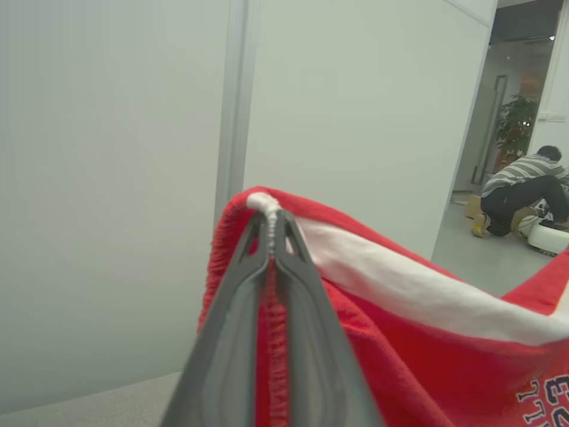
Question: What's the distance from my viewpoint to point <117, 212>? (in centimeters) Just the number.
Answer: 55.4

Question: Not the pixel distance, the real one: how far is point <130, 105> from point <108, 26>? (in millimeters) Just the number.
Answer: 137

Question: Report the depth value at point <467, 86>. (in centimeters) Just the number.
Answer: 92.1

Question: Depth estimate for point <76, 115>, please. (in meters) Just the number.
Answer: 0.472

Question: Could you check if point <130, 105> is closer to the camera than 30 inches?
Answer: Yep

